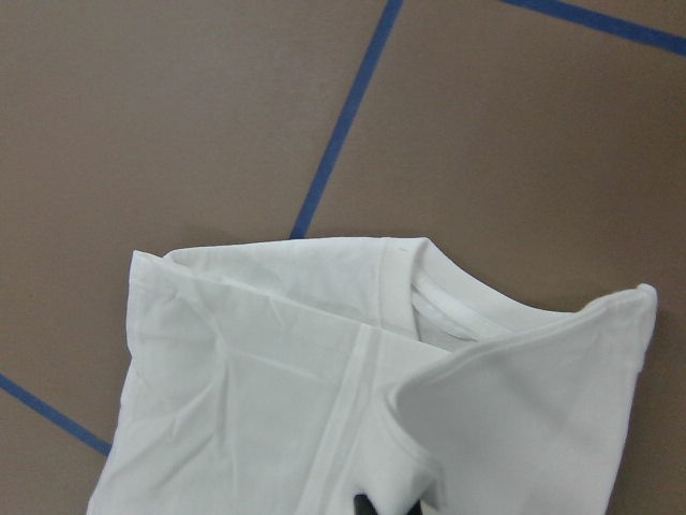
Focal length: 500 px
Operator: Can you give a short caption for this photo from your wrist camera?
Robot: A white garment is gathered up by a gripper above a brown surface with blue lines.
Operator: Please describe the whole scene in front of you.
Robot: I see a white garment, probably a T-shirt, folded over itself and bunched up at the bottom of the view, where dark gripper tips meet the cloth. It lies on a plain brown surface marked with straight dark blue lines. Nothing else is visible around it.
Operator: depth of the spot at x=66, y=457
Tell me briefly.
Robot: Estimated at 376 millimeters.
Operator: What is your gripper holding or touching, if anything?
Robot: My gripper appears to be pinching a fold of white fabric at the bottom of the view.
